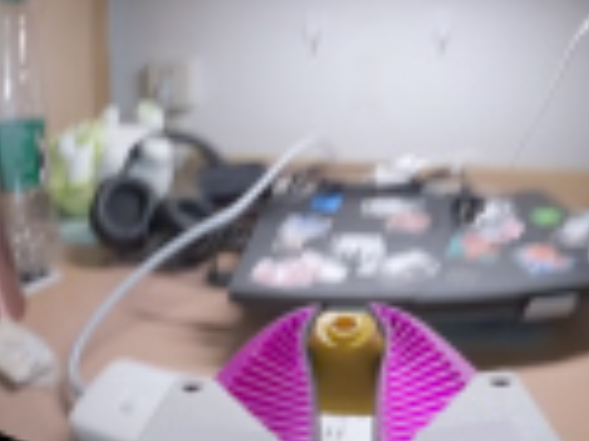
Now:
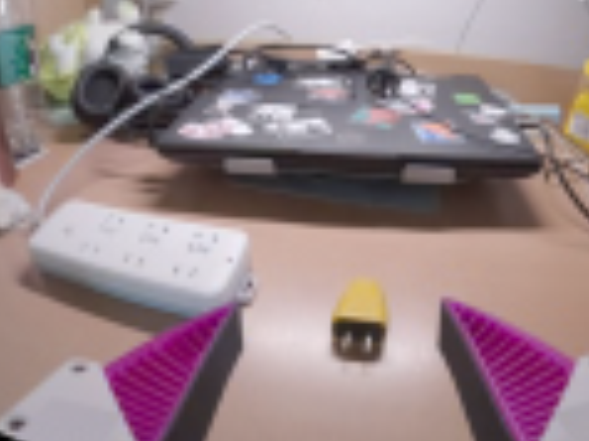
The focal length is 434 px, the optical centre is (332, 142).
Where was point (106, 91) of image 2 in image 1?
[132, 210]
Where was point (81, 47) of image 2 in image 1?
[96, 152]
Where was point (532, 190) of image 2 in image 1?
out of view
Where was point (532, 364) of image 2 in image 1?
on the gripper
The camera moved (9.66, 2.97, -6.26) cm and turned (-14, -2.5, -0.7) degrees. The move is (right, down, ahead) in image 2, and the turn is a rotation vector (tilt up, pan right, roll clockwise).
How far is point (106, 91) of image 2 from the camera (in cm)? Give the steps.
In image 1: (132, 210)
Lens distortion: too large to triangulate
Estimated depth ≈ 52.8 cm
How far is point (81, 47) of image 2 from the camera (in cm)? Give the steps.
In image 1: (96, 152)
Lens distortion: too large to triangulate
Estimated depth ≈ 54.7 cm
